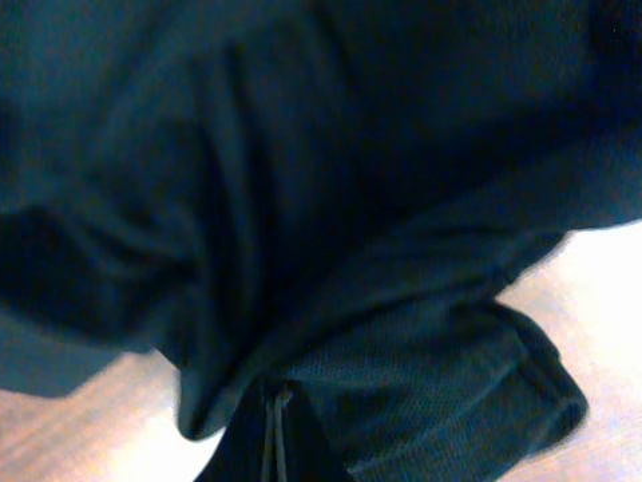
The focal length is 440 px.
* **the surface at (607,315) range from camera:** 19.8cm
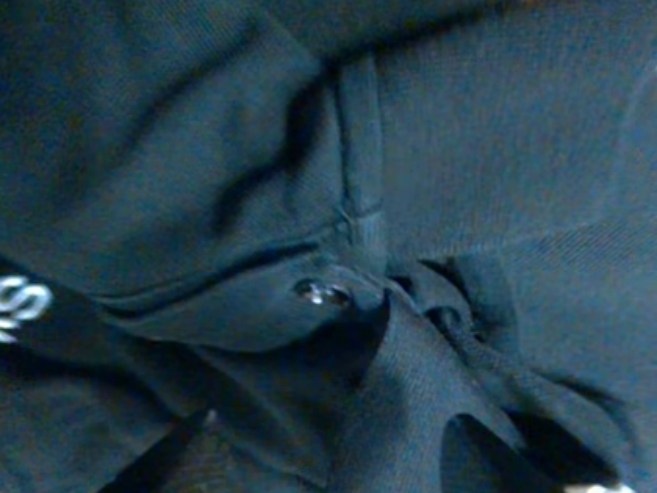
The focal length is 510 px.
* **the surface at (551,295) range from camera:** 12.5cm
